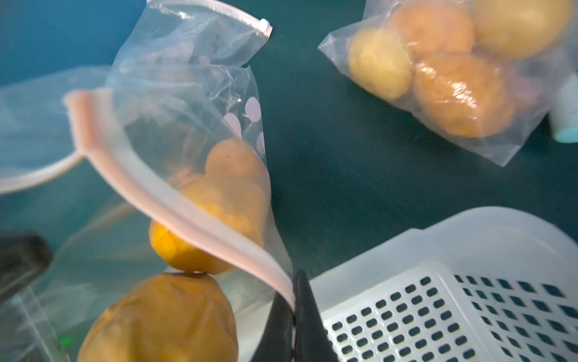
- range to the spot at (364,119): 0.25 meters
- the spot at (440,121) z distance from camera: 0.20 meters
- depth reading for the spot at (284,13): 0.33 meters
- viewer distance to the spot at (358,145): 0.25 meters
- camera-to-spot at (529,158) distance: 0.20 meters
